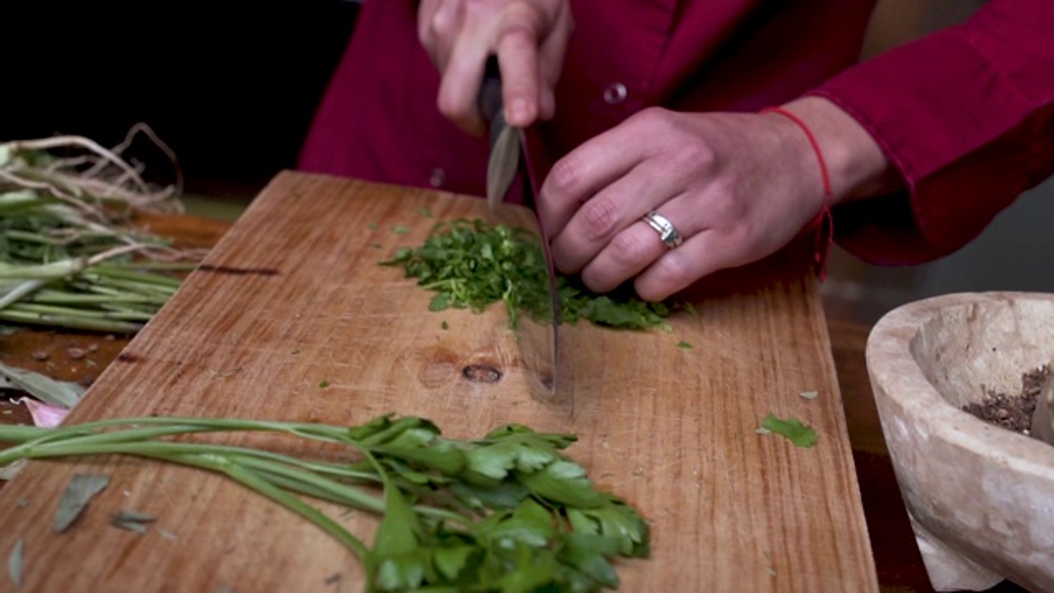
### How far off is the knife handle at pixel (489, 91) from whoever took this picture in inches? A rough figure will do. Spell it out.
Forty-four inches.

